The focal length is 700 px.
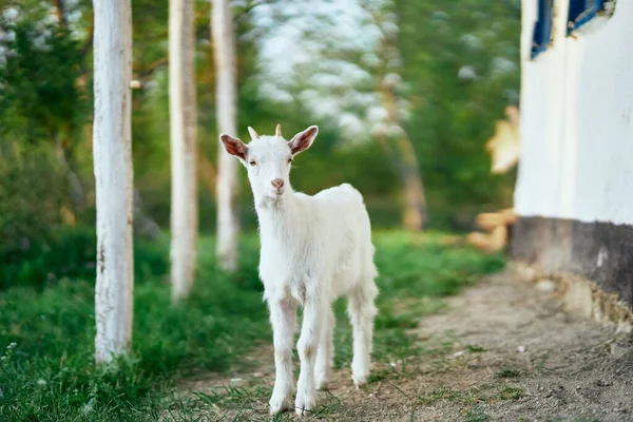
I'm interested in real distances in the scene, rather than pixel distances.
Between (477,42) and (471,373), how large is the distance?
13.6 metres

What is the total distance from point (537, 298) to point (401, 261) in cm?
454

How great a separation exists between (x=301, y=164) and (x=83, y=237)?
15596 millimetres

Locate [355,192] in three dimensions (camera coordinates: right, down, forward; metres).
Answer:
(0.33, -0.16, 6.08)

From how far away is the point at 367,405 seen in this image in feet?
16.0

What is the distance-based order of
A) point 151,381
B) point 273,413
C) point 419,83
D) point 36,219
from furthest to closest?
point 419,83, point 36,219, point 151,381, point 273,413

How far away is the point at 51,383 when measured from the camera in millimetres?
5082

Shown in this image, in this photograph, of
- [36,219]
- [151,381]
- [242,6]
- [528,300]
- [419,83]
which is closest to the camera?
[151,381]

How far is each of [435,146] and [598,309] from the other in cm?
1893

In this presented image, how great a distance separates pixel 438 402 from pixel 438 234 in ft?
44.9

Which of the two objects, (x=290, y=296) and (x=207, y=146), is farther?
(x=207, y=146)

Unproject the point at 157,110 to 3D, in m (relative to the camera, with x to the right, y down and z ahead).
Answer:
(-4.22, -2.68, 18.69)

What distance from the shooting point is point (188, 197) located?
327 inches

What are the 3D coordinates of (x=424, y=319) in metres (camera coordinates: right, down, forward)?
(1.21, 1.21, 7.84)

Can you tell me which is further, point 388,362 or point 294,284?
point 388,362

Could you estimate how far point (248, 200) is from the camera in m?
25.4

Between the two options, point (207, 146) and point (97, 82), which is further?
point (207, 146)

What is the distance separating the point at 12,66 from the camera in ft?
25.4

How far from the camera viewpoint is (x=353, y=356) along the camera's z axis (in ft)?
18.7

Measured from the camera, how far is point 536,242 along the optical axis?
359 inches

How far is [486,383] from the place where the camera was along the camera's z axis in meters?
4.95

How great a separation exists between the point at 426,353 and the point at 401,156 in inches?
751

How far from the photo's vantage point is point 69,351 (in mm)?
6168
